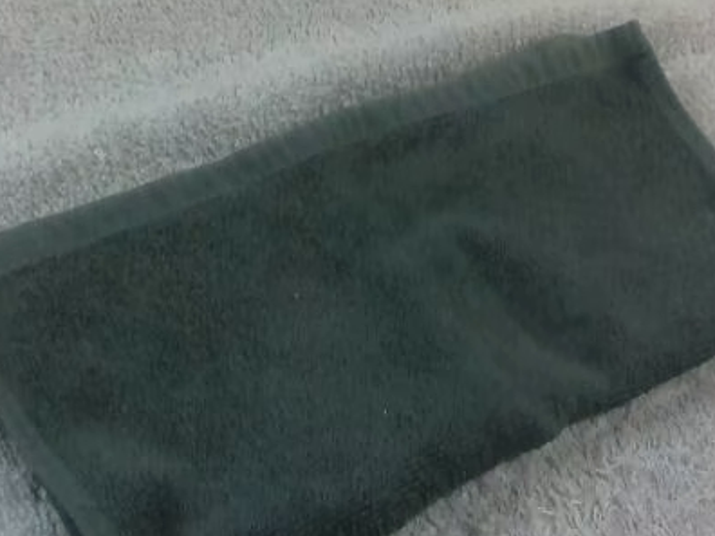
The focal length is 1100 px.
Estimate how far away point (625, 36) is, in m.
0.430
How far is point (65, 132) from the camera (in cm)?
34.3
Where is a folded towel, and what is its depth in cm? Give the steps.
Position in the image: (367, 325)
Edge pixels: (283, 135), (482, 472)
Size in pixels = √((482 − 283)² + (472 − 135)²) = 391 px
Physical size ≈ 13.0 cm
Depth = focal length × physical size ÷ size in pixels = 1100 × 13.0 ÷ 391 = 36.6 cm
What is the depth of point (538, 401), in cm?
35.9
